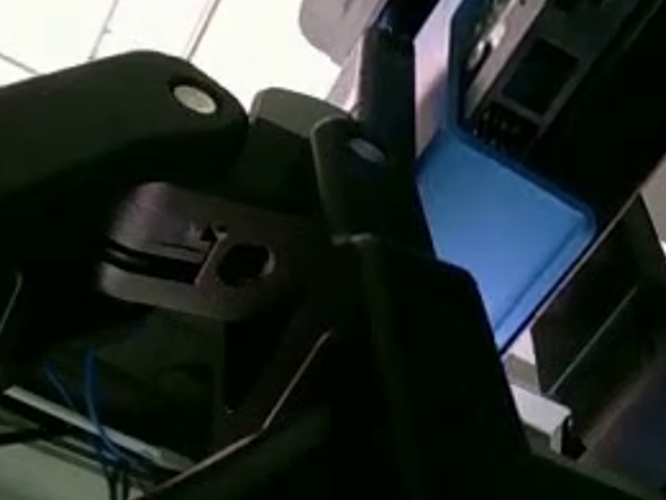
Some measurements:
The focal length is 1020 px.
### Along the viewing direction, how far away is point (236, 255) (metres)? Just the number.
0.109

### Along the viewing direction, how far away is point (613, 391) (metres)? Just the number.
0.122

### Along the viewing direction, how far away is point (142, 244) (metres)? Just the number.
0.105

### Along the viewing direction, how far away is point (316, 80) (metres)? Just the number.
0.282

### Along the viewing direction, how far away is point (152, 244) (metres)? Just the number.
0.105

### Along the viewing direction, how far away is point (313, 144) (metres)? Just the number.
0.115

